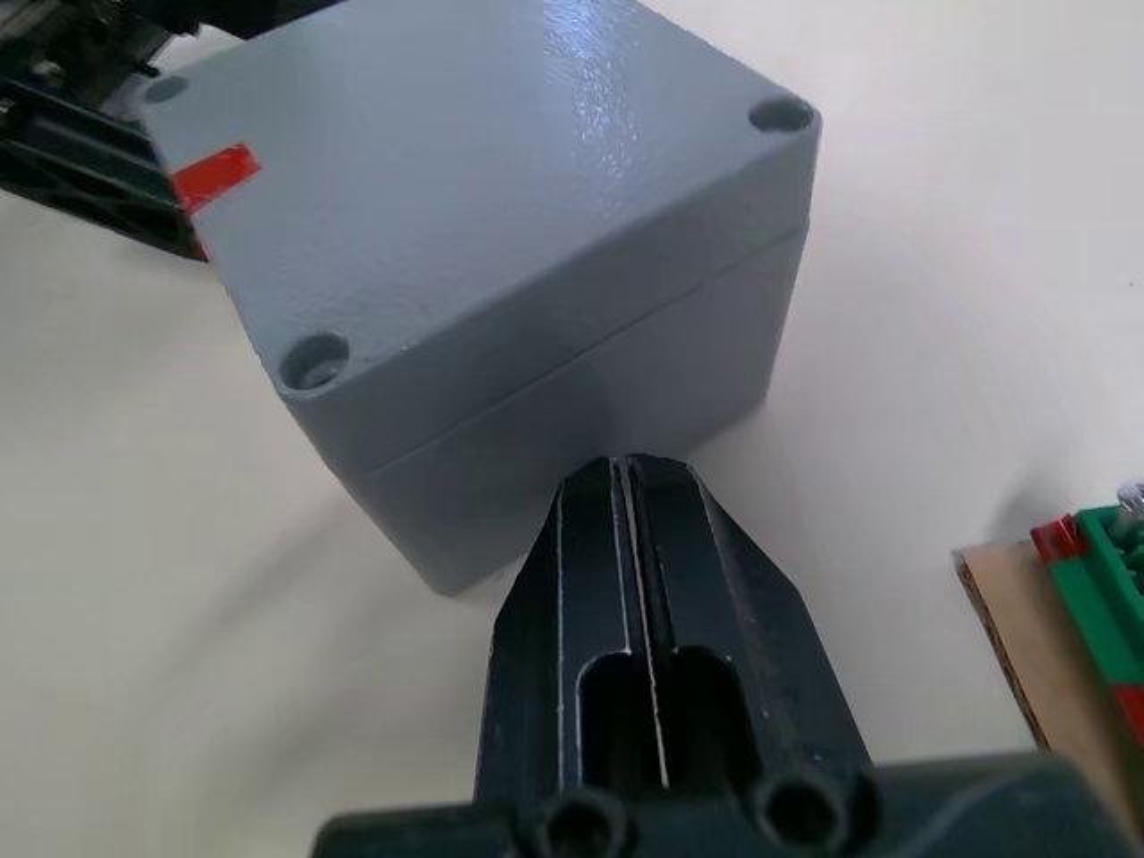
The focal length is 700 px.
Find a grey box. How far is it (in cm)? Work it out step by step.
Location: (506, 254)
Edge pixels: (262, 358), (789, 94)
Apparent span = √((789 − 262)² + (358 − 94)²) = 589 px
Actual span ≈ 6.4 cm
Depth = focal length × actual span ÷ apparent span = 700 × 6.4 ÷ 589 = 7.6 cm
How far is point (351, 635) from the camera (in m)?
0.108
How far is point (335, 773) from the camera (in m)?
0.099
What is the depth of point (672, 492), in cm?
9.0
